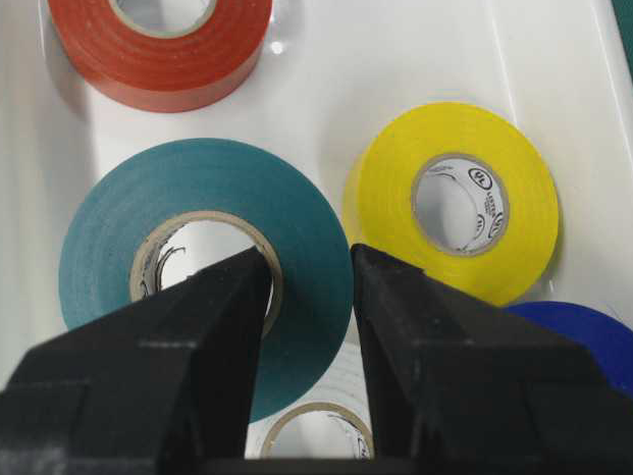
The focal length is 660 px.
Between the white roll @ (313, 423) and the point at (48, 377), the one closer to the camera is the point at (48, 377).
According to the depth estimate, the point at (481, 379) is 0.08 m from the camera.
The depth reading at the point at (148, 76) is 0.22 m.
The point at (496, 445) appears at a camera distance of 0.08 m.
